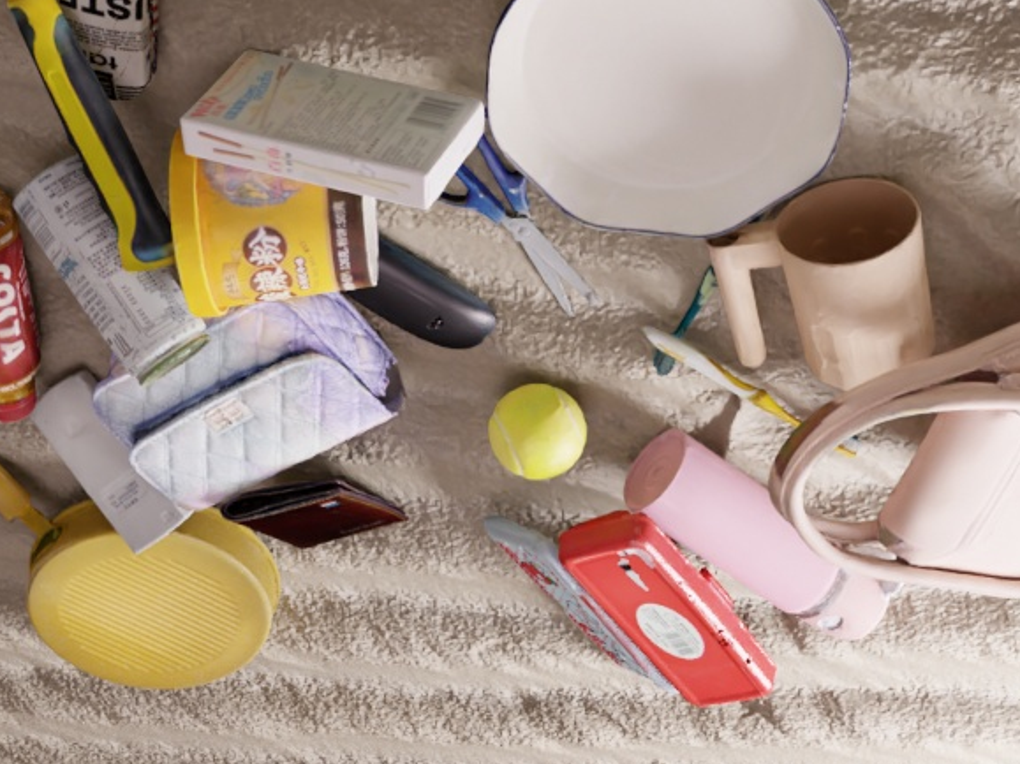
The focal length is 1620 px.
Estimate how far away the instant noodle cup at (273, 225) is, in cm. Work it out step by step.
Edges: (171, 228), (378, 228)
True size across the line of sight ≈ 12.7 cm
Size in pixels = 378 - 171 = 207 px
Depth = focal length · true size / size in pixels = 1620 · 12.7 / 207 = 99.4 cm
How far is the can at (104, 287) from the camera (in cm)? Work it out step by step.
Edges: (42, 170), (174, 360)
True size across the line of sight ≈ 14.8 cm
Size in pixels = √((174 - 42)² + (360 - 170)²) = 231 px
Depth = focal length · true size / size in pixels = 1620 · 14.8 / 231 = 103.8 cm
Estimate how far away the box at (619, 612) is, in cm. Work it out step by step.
Edges: (485, 520), (770, 693)
True size across the line of sight ≈ 23.9 cm
Size in pixels = √((770 - 485)² + (693 - 520)²) = 333 px
Depth = focal length · true size / size in pixels = 1620 · 23.9 / 333 = 116.3 cm
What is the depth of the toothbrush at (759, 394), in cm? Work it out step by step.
Edges: (645, 336), (857, 452)
True size across the line of sight ≈ 15.9 cm
Size in pixels = √((857 - 645)² + (452 - 336)²) = 242 px
Depth = focal length · true size / size in pixels = 1620 · 15.9 / 242 = 106.4 cm
